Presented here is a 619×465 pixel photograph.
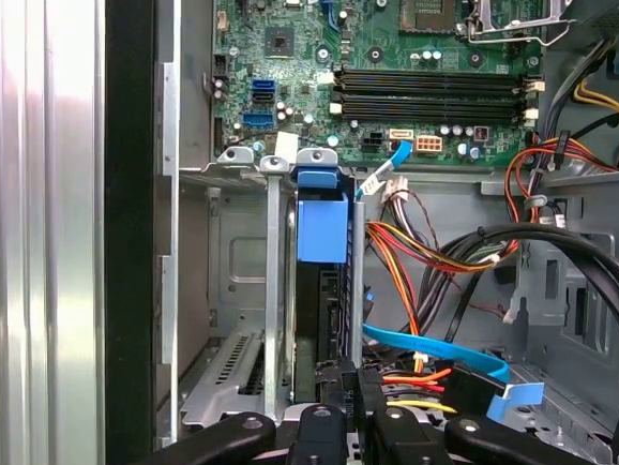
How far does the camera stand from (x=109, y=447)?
0.169 metres

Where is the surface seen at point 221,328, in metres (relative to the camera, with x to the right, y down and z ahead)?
(-0.070, 0.076, 0.338)

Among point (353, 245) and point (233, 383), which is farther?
point (233, 383)

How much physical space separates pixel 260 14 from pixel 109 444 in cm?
28.9

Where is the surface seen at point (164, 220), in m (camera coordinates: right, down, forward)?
(-0.058, -0.005, 0.170)

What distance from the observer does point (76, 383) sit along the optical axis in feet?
1.137

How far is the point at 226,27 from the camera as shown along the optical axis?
1.019ft

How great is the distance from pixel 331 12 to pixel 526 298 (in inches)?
9.45

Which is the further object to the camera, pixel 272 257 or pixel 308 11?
pixel 308 11

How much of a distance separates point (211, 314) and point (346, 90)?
20.0 cm

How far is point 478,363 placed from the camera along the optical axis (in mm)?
196

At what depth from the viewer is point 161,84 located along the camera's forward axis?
0.546ft

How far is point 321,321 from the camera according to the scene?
187 millimetres

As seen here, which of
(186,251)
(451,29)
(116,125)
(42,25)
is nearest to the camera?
(116,125)

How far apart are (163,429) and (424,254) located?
7.03 inches

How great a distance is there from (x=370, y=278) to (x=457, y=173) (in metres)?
0.107

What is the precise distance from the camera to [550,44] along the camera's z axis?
29.5 centimetres

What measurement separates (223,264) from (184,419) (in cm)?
16.0

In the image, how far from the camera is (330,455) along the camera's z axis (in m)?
0.091

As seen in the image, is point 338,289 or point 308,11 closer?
point 338,289

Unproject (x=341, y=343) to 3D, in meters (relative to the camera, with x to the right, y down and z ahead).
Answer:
(0.014, 0.051, 0.194)

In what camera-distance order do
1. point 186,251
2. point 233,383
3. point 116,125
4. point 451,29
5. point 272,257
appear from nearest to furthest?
point 116,125 < point 272,257 < point 233,383 < point 186,251 < point 451,29

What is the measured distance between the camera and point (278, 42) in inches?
12.25
